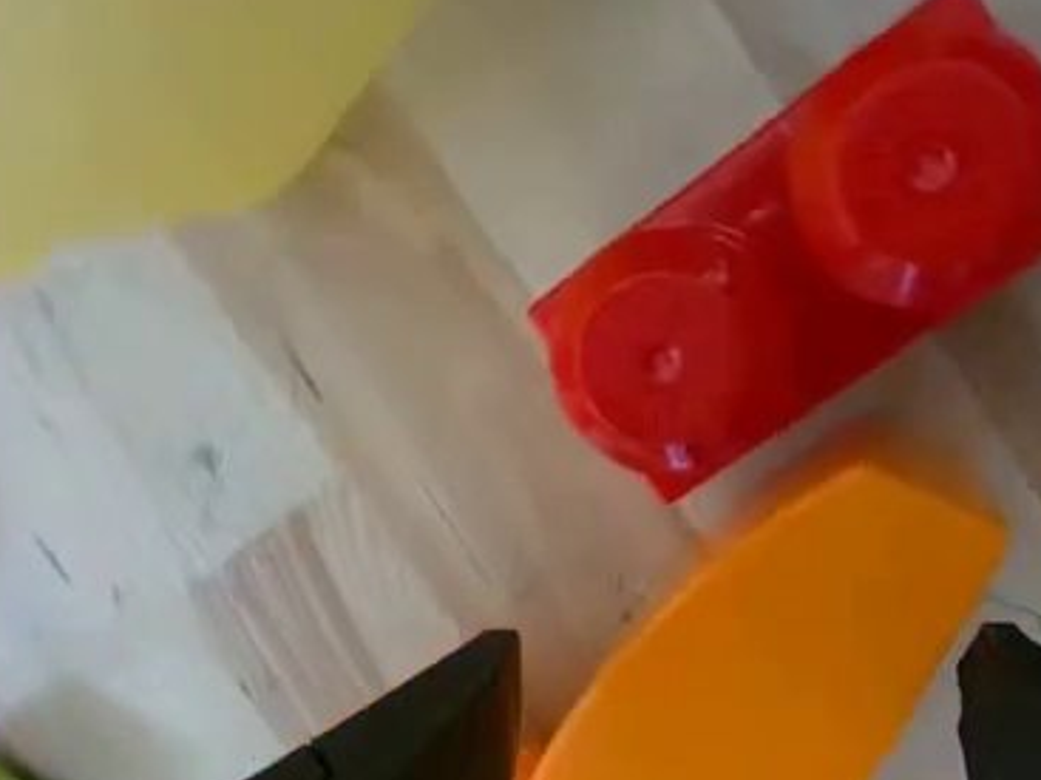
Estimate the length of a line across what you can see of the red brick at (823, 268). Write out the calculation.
True span ~ 2.9 cm
Endpoints: (742, 144), (885, 362)
Span in pixels = sqrt((885 - 742)**2 + (362 - 144)**2) = 261 px
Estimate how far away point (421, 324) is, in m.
0.140
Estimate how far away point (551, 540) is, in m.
0.145
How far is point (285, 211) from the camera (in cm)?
14.0
